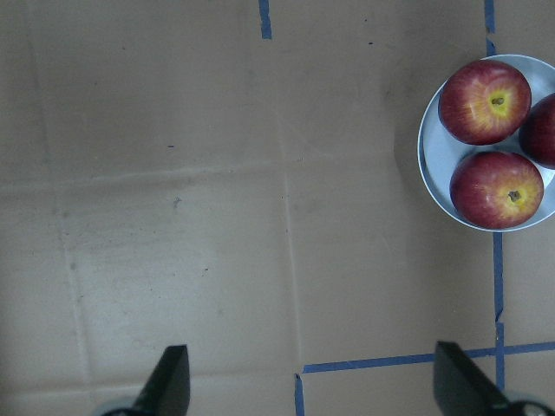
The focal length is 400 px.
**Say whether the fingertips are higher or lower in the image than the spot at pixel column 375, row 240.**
lower

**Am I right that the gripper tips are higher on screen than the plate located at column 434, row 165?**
no

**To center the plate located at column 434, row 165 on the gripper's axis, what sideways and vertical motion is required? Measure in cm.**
right 15.4cm; up 7.8cm

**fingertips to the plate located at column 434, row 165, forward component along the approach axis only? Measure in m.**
approx. 0.281m

